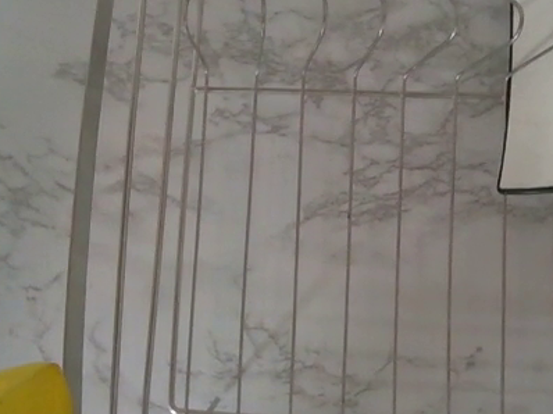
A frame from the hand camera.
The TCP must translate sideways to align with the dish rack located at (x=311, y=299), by 1.7 centimetres to the left.
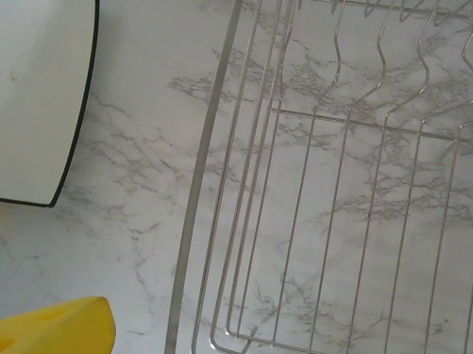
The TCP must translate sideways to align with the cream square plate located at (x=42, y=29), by 26.6 centimetres to the left.
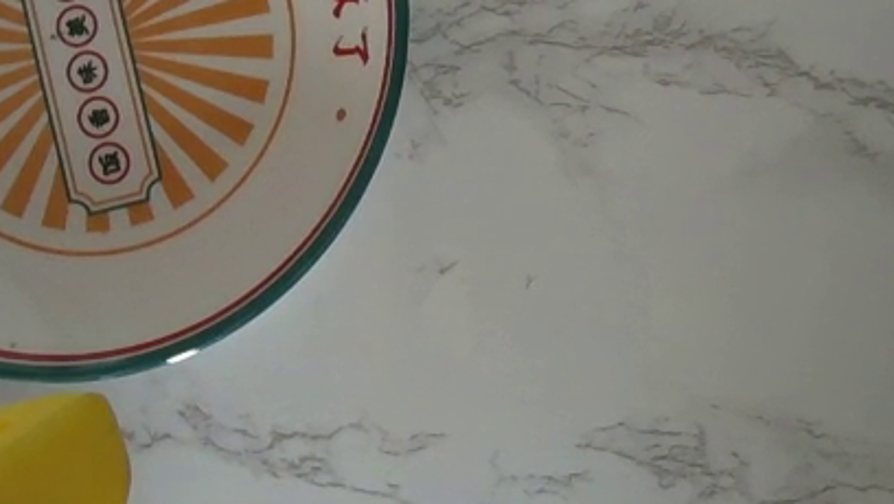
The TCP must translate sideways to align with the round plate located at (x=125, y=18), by 13.1 centimetres to the left.
